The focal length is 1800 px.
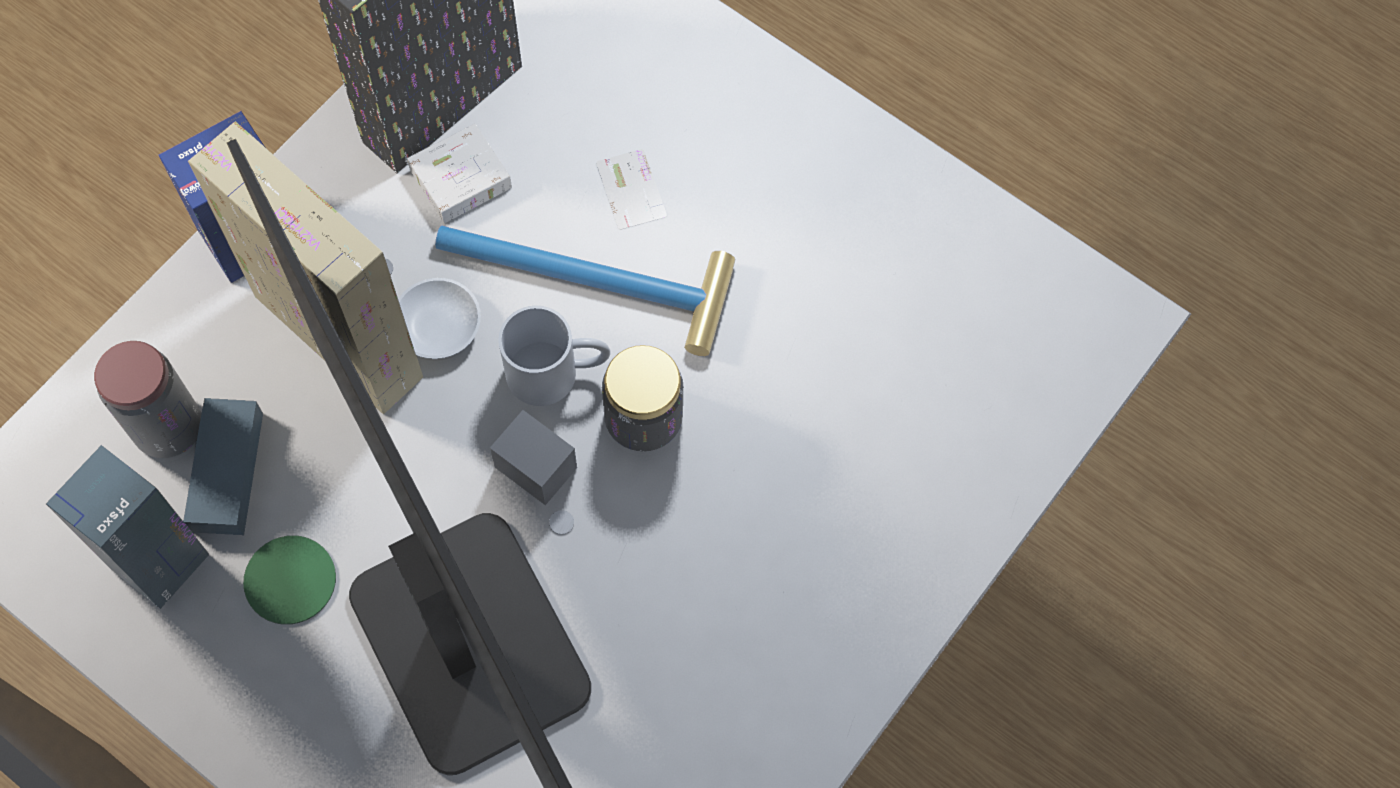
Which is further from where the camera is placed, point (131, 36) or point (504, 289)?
point (131, 36)

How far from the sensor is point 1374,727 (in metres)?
2.595

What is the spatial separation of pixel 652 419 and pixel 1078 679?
3.713 feet

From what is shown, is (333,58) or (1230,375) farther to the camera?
(333,58)

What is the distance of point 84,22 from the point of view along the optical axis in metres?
3.001

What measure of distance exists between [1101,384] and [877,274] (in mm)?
257

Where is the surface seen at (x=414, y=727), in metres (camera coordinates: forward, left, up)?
(1.690, 0.268, -0.313)

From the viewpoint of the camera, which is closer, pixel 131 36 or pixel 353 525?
pixel 353 525

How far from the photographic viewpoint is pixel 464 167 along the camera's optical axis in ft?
6.222

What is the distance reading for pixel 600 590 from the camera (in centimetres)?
175.4

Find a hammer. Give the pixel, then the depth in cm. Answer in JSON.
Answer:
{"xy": [609, 278], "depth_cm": 185.3}

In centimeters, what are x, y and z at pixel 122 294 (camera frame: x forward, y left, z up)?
(281.5, 90.4, 15.6)

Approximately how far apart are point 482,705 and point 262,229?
0.489 meters

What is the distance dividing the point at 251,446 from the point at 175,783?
952 millimetres

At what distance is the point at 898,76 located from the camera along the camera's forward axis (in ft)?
9.813

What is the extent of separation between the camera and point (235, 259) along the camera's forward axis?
6.023 feet

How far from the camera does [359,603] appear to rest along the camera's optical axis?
1734mm

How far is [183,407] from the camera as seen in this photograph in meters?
1.737
